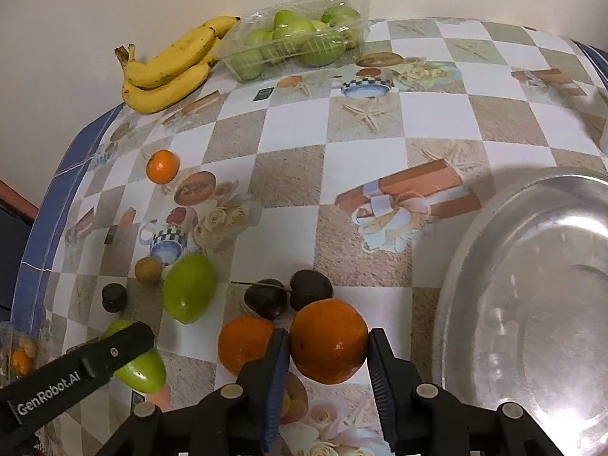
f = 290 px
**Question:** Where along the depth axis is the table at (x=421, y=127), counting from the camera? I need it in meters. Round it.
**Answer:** 0.22 m

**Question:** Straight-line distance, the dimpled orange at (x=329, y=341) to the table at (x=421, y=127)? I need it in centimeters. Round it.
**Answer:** 20 cm

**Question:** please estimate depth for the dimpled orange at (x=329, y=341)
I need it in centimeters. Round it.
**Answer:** 11 cm

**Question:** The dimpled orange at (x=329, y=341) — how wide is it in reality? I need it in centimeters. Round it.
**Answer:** 3 cm

